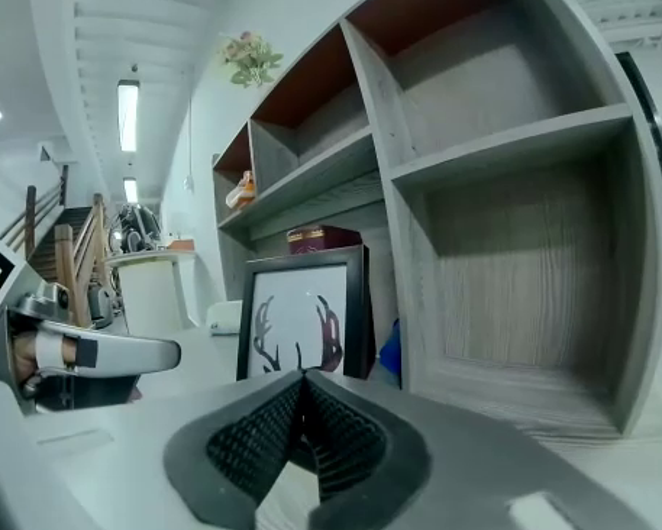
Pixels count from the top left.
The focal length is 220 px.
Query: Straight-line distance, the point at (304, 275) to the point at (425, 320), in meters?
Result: 0.176 m
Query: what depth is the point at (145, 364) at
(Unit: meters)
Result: 0.109 m
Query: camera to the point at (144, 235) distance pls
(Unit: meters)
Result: 1.085 m
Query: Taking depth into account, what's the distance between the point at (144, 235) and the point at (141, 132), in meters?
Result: 2.224 m
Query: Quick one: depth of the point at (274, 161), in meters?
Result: 0.491 m
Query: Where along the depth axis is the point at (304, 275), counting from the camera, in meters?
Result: 0.209 m
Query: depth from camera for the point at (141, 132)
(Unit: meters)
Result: 1.986 m
